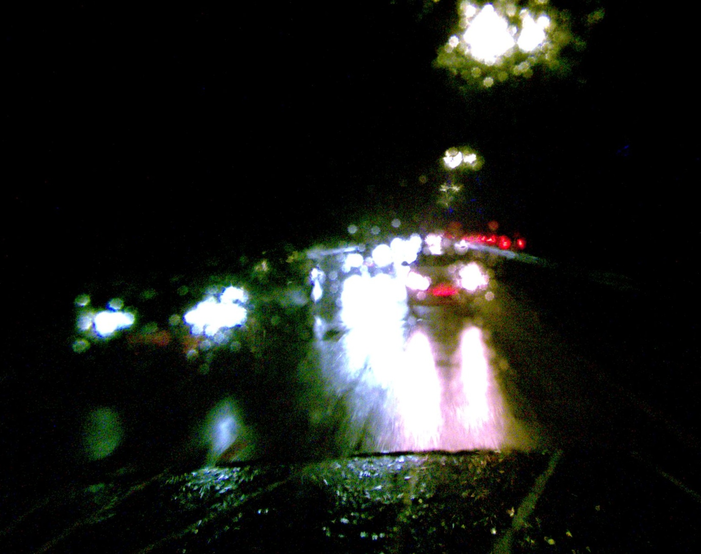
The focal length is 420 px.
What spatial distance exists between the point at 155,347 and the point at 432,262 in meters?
4.95

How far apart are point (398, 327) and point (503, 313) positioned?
2.35 metres

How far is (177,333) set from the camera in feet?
18.7

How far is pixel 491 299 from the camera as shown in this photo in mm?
10163

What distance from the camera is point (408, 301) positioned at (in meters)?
8.74

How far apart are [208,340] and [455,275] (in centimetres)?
533

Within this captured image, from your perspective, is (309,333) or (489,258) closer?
(309,333)

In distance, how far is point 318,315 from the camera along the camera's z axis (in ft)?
32.0

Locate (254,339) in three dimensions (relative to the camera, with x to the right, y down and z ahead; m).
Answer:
(-1.31, 0.86, 6.22)

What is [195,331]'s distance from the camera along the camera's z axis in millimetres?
5468

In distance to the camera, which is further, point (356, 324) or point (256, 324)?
point (356, 324)

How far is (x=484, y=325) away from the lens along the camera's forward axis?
24.4ft

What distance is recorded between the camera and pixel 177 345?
5.41 metres

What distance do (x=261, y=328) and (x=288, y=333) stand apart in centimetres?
184

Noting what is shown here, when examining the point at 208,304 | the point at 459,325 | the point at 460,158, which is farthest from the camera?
the point at 460,158

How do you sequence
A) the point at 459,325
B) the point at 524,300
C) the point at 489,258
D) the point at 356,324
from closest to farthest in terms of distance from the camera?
the point at 459,325 < the point at 356,324 < the point at 524,300 < the point at 489,258

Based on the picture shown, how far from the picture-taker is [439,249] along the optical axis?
33.3 ft

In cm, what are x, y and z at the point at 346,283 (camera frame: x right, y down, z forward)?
(-12, 26, 1628)

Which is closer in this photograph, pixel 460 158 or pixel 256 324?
pixel 256 324

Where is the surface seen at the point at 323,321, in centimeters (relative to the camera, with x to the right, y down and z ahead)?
(-54, 94, 923)

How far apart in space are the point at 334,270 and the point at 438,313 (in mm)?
15329

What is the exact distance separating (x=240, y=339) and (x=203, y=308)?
24.2 inches

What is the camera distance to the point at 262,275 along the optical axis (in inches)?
278
